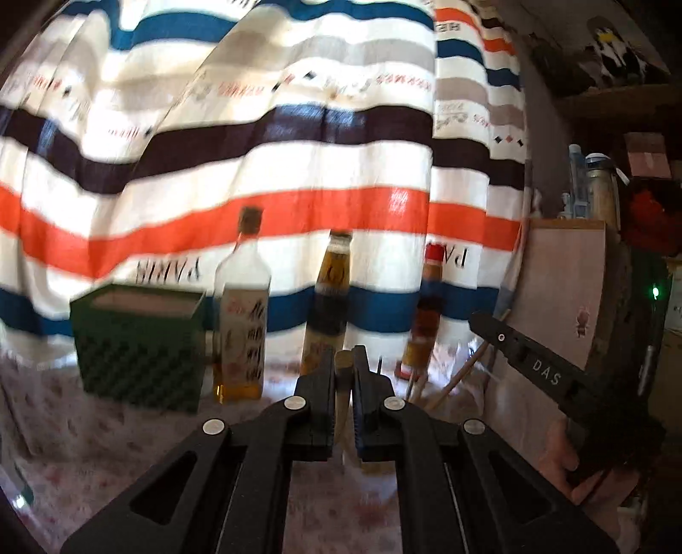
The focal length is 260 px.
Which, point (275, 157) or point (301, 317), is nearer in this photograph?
point (275, 157)

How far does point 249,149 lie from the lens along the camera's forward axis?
30.9 cm

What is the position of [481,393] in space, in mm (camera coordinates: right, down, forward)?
(292, 223, 447)

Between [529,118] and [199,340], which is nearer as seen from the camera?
[199,340]

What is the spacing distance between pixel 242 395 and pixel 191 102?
39.0 centimetres

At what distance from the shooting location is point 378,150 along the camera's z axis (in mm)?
324

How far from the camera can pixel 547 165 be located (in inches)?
13.80

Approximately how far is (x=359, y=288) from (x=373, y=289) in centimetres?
2.5

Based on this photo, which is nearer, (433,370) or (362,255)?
(362,255)

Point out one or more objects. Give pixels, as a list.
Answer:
- chopstick [341,401]

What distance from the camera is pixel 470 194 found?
39.4cm

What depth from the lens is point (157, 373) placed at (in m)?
0.23

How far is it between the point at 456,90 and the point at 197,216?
20.22 inches

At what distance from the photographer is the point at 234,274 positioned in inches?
11.53

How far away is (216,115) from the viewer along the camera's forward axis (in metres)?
0.27

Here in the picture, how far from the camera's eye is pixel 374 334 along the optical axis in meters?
0.36

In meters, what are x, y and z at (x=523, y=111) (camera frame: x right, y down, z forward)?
(0.399, -0.377, 0.367)

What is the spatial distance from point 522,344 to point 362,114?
0.36 m
